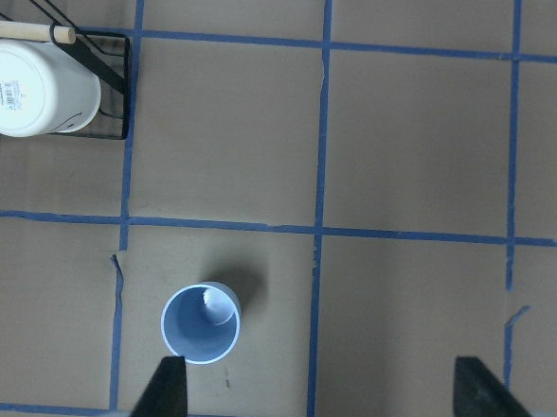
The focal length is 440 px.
Depth of the blue cup near 201,324 from the viewer?
Answer: Around 518 mm
Estimate how far from the lens the spot at pixel 454,136 is.
Answer: Around 532 mm
how about the spot at pixel 320,36, is it farther than 200 mm from the camera
Answer: Yes
How far is the spot at pixel 284,393 from where the picture was taken?
Answer: Around 537 mm
What distance is the spot at pixel 120,45 from the camera at?
Answer: Around 533 mm
How far off is the spot at pixel 372,323 from whoever took this picture?
Answer: Around 535 mm
Give me the range from the camera to the spot at pixel 462,72.
Answer: Around 532 mm
